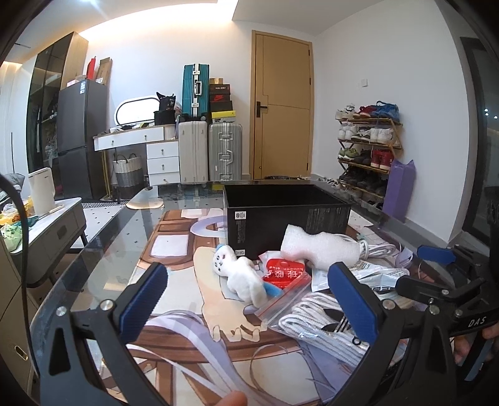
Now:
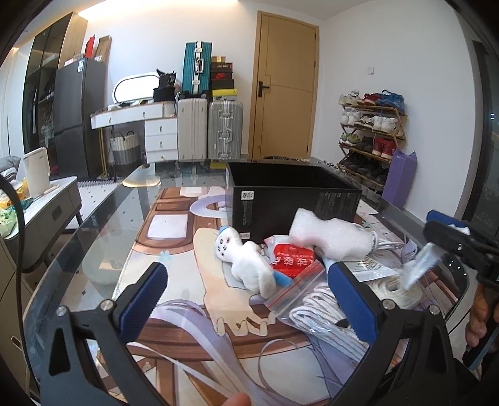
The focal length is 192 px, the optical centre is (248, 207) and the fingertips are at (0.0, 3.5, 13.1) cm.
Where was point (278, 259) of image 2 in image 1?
[270, 273]
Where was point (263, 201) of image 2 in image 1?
[255, 220]
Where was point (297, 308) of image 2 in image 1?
[285, 316]
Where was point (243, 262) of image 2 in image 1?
[237, 275]
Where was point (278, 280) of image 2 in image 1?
[269, 291]
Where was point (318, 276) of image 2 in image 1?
[306, 287]
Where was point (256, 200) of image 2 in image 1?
[248, 219]
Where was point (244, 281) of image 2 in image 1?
[238, 293]
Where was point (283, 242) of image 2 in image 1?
[275, 257]
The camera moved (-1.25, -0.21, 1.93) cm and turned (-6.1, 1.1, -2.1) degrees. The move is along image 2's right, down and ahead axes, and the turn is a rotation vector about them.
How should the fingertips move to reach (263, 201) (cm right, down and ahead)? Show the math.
Match in image 1: (255, 220)
Lens distortion: small
Without the rotation = (255, 220) rotated by (6.1, -1.1, 2.1) degrees = (251, 200)
Disparity in x = 251 - 263 = -12 px
Pixels from centre = 251 - 248 = 3 px
Depth = (focal length · move right - pixels from centre · move ahead) / disparity = (192 · (-1.25) - 3 · 1.93) / (-12) = (-240 - 5.79) / (-12) = -245.79 / (-12) = 20.5 cm
Right of the camera = (x - centre x) · depth / focal length = (263 - 248) · 20.5 / 192 = 1.6 cm
Down from the camera = (y - centre y) · depth / focal length = (201 - 207) · 20.5 / 192 = -0.6 cm
From the fingertips = (right, down, depth) - fingertips = (1.6, -0.6, 20.5) - (0.0, 3.5, 13.1) = (1.6, -4.1, 7.4) cm
Between the fingers? no
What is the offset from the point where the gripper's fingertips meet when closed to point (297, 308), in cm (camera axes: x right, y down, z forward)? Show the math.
Match in image 1: (285, 316)
Lens distortion: too large to triangulate
Depth ≈ 13.6 cm
Right of the camera ≈ 3.9 cm
Down from the camera ≈ 8.1 cm
From the fingertips = (right, down, depth) - fingertips = (3.9, 8.1, 13.6) - (0.0, 3.5, 13.1) = (3.9, 4.6, 0.5) cm
Between the fingers? no
